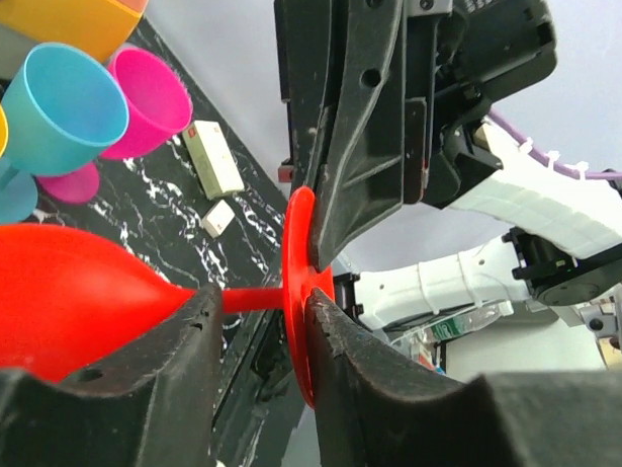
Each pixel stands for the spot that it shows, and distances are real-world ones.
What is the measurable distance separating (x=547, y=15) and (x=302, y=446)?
57.0 cm

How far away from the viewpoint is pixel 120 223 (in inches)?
19.56

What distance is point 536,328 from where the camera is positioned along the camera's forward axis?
9.457ft

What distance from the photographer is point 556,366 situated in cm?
268.4

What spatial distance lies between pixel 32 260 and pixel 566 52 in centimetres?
70.6

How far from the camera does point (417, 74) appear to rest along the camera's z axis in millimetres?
205

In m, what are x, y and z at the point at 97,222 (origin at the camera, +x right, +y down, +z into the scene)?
(-0.241, -0.013, 0.471)

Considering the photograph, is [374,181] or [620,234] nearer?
[374,181]

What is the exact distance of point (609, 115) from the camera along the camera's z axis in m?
0.666

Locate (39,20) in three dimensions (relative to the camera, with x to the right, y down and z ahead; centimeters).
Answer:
(-23.8, -18.7, 36.0)

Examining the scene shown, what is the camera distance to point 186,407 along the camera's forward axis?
0.092 m

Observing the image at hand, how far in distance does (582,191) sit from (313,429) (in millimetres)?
464

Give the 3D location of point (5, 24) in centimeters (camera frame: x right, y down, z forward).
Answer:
(-26.9, -18.4, 35.9)

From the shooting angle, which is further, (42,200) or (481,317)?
(481,317)

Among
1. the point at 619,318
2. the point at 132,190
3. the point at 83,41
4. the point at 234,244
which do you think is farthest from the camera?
the point at 619,318

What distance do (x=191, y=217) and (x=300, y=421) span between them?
1.085 feet

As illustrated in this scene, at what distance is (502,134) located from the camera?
0.370 metres

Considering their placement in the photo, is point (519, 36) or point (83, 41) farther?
point (83, 41)

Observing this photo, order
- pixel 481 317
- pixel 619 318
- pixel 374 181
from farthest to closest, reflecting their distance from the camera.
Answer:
pixel 481 317 → pixel 619 318 → pixel 374 181

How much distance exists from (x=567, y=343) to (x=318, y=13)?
119.98 inches

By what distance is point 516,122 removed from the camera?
69.8cm

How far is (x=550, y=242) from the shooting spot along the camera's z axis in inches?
18.94

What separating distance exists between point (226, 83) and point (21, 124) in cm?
51.2
